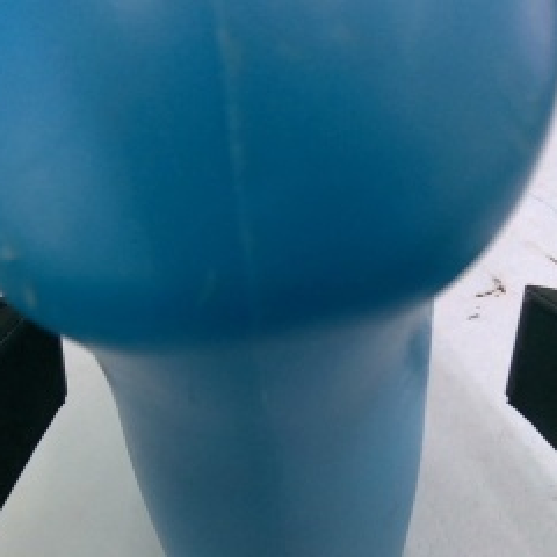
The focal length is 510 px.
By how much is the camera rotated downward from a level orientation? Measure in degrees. 44°.
